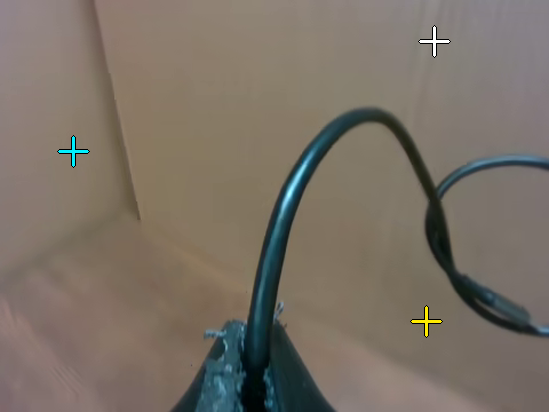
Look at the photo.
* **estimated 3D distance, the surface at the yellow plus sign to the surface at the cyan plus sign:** 34.2 inches
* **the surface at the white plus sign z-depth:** 16.8 inches
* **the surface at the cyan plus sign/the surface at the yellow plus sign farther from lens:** The surface at the cyan plus sign
